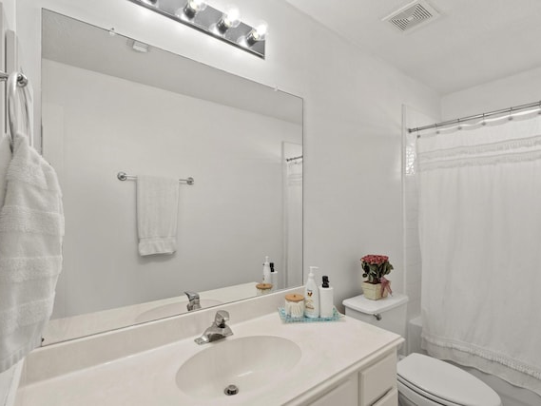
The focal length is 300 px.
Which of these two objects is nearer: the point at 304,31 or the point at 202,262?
the point at 202,262

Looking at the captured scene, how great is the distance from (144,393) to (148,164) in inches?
29.6

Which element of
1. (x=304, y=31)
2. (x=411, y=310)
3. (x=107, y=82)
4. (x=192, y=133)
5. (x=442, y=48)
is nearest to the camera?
(x=107, y=82)

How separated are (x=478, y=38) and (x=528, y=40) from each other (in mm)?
315

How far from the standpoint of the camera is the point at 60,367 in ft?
2.99

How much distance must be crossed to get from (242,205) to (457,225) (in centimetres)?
157

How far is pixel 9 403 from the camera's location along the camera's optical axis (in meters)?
0.59

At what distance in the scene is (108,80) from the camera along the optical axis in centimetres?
105

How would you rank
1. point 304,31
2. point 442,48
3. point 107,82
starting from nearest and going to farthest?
point 107,82
point 304,31
point 442,48

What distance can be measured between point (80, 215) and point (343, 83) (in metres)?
1.58

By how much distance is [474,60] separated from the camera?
2.13 meters

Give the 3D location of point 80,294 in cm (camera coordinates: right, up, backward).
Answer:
(-63, -30, -99)

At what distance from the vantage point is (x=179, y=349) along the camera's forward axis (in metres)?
1.08

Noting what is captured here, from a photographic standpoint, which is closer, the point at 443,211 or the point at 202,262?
the point at 202,262

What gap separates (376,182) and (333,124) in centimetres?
57

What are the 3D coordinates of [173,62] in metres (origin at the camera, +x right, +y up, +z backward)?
(-0.39, 0.56, -1.19)

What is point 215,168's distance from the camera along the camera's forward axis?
4.31 feet

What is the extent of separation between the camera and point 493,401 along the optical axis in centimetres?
138

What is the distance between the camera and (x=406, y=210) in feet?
7.56

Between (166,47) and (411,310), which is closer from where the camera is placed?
(166,47)

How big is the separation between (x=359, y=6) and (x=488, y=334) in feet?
6.96

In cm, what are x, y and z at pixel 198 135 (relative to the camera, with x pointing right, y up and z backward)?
(-31, 29, -127)

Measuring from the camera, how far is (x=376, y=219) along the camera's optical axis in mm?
2050
